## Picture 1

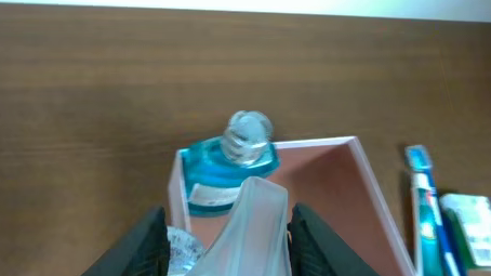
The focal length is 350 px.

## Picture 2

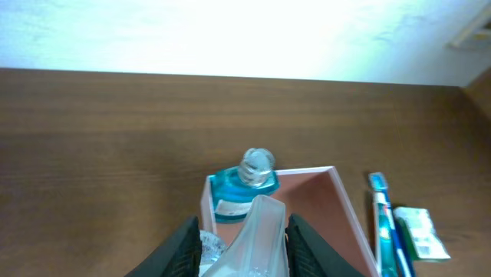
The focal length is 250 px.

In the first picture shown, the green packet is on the right.
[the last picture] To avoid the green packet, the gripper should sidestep left.
